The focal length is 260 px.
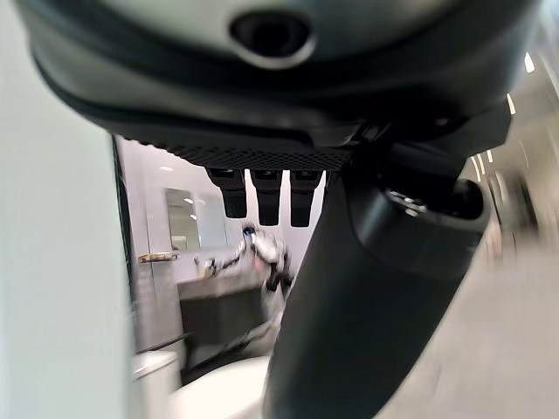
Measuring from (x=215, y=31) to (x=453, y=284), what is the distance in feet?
0.239

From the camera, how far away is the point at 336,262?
0.226 ft

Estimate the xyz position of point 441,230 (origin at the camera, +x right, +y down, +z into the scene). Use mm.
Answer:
(34, 3, 60)

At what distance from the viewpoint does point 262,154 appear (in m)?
0.077

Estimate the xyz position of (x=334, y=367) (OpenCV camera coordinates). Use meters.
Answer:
(0.013, 0.046, 0.082)

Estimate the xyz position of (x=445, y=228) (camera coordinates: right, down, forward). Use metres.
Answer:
(0.035, 0.002, 0.059)

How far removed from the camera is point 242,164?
0.086 m

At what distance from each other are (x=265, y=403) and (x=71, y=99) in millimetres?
116

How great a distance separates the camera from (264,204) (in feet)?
0.468

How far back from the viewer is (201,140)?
66 mm

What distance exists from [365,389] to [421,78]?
8.7 cm

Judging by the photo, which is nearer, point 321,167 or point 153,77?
point 153,77

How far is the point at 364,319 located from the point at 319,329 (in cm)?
1.5

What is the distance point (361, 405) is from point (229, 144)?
0.300 feet

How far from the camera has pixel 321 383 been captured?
0.085 meters

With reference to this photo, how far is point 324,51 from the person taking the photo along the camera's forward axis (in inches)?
1.83

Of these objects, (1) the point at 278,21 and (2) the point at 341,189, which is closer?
(1) the point at 278,21

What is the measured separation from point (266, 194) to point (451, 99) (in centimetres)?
9.7

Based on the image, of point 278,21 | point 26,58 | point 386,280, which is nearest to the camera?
point 278,21

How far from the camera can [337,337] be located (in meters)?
0.076

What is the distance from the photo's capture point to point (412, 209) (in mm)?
59

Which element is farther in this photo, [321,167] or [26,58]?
[26,58]

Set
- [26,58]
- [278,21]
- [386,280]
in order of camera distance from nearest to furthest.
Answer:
[278,21] < [386,280] < [26,58]
